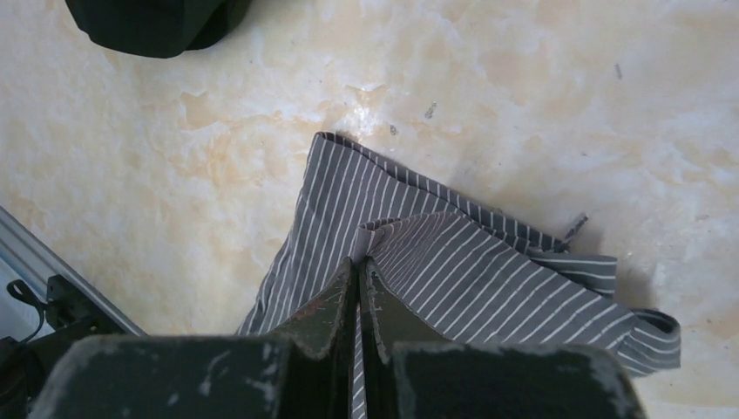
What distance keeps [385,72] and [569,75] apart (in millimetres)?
98

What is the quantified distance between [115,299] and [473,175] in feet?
1.30

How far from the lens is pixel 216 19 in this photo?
236mm

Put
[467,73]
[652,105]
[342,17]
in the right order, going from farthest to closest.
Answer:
1. [342,17]
2. [467,73]
3. [652,105]

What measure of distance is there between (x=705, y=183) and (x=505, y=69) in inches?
4.12

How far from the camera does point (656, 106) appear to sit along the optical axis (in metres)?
0.17

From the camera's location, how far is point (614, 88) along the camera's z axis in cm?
17.6

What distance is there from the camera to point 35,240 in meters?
0.45

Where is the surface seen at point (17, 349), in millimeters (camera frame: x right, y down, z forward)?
(-316, 123, 335)

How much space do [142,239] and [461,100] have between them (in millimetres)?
319

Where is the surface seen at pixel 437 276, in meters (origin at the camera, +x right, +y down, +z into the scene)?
(0.039, 0.037, 0.220)

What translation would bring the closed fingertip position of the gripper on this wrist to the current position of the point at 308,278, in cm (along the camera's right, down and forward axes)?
(-4.0, 2.8, 12.3)

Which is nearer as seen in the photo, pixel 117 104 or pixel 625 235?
pixel 625 235

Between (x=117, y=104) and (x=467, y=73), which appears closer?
(x=467, y=73)

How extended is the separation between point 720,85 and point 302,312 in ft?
0.64

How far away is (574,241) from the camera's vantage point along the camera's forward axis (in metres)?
0.20

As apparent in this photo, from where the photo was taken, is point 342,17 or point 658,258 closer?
point 658,258

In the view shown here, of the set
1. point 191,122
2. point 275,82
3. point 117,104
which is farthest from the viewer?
point 117,104

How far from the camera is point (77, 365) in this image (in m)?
0.03

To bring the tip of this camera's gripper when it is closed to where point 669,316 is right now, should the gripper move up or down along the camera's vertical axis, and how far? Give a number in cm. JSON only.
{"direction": "down", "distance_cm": 2.8}

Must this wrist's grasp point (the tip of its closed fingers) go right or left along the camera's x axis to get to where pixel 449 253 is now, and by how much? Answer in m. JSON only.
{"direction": "right", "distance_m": 0.049}

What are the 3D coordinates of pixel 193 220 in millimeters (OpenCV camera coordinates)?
(-150, 7, 321)

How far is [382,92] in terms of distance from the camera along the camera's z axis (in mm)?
226

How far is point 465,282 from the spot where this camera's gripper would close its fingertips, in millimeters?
90

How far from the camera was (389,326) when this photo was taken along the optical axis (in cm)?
8.1

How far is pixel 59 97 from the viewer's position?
0.38 metres

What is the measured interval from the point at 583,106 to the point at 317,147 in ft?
0.50
